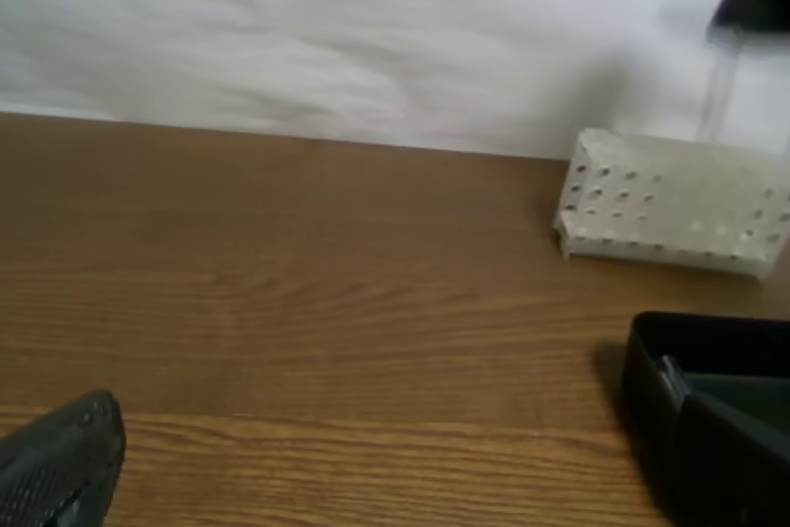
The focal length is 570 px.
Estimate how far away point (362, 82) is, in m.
0.61
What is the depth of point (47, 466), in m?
0.08
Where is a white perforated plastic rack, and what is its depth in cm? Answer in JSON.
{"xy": [686, 202], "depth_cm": 46.8}
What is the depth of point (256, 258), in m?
0.43
